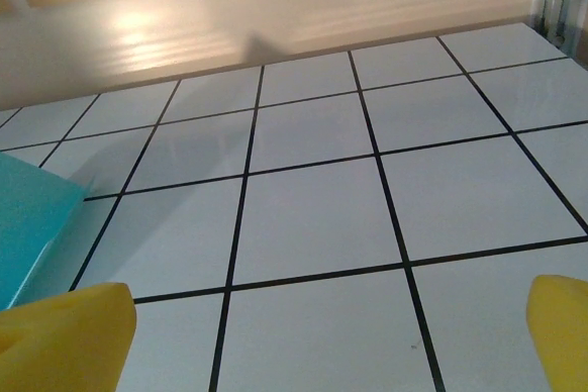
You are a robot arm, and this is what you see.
The plane @ (25, 210) lies ahead of the gripper tips, along the gripper axis, by 15.2cm.
Compared with the jaws, the plane @ (25, 210) is off to the left.
